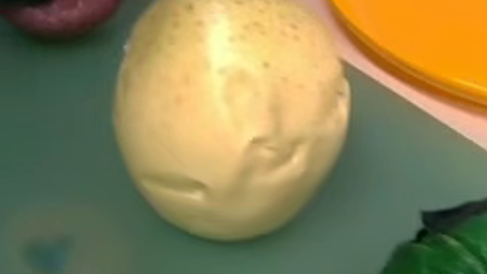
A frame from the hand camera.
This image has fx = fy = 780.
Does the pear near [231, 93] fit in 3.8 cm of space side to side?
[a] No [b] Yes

a

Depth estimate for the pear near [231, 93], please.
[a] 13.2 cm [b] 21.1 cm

b

